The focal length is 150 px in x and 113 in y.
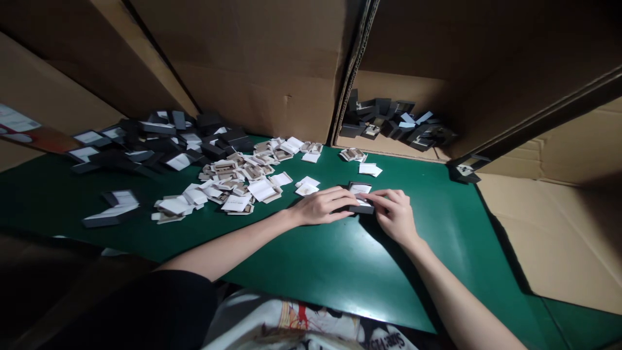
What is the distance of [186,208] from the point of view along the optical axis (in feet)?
0.920

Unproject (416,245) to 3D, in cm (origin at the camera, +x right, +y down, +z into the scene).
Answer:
(16.6, 15.2, 24.9)

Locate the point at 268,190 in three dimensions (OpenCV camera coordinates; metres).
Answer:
(-0.098, 0.042, 0.326)

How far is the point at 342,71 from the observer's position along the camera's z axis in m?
0.267

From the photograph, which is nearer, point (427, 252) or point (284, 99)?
point (427, 252)

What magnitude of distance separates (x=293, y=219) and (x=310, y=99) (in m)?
0.320

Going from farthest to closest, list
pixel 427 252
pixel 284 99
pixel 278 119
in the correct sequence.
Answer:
pixel 278 119
pixel 284 99
pixel 427 252

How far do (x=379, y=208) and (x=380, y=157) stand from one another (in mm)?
221

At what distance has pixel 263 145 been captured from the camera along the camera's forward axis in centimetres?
41.2

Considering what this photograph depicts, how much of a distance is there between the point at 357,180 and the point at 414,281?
26.0cm

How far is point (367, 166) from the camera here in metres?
0.408

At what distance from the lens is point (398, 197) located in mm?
290

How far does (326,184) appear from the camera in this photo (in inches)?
14.53

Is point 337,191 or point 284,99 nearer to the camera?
point 337,191

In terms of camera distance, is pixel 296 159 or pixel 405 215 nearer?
pixel 405 215

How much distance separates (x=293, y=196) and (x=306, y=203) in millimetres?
74

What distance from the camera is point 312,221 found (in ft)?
0.896

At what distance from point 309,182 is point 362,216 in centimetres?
15.0

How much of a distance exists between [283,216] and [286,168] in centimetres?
16.5

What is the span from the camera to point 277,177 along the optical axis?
0.368 meters

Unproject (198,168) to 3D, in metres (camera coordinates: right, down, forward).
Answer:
(-0.301, -0.022, 0.395)

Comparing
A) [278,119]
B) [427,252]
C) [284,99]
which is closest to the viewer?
[427,252]

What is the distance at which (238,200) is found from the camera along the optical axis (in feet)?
0.979
